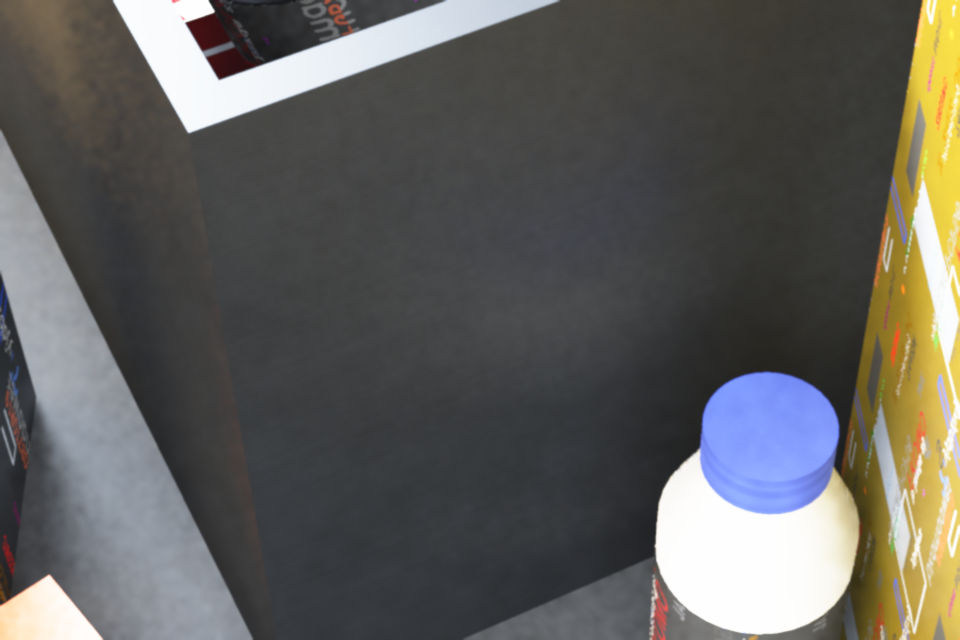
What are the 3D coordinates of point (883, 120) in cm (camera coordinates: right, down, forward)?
(9.4, -4.6, 53.0)

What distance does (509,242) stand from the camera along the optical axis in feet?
1.636

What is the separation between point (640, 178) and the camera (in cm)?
50.4

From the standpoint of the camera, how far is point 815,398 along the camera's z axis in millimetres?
511

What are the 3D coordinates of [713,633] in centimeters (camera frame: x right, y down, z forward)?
(5.5, 7.3, 53.5)

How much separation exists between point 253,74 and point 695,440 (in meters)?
0.201

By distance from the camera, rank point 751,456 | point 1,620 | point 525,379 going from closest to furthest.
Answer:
point 751,456, point 525,379, point 1,620

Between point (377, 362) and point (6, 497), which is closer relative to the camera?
point (377, 362)

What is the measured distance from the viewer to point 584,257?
0.515m

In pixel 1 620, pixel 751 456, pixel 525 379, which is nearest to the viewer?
pixel 751 456

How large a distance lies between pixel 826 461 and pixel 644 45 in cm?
10.1

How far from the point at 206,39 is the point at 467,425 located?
0.158 metres

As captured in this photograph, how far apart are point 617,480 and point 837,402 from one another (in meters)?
0.068

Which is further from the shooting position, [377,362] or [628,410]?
[628,410]

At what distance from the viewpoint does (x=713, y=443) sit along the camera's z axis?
504 millimetres

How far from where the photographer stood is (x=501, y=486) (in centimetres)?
56.8

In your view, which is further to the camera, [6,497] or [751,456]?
[6,497]

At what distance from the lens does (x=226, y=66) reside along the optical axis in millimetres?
641

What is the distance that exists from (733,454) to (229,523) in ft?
0.462

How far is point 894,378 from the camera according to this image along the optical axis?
50.8 cm

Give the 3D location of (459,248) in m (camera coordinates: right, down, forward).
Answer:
(-0.004, -0.015, 0.492)

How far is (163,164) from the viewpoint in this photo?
46.9 cm

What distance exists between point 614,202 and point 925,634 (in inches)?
4.55
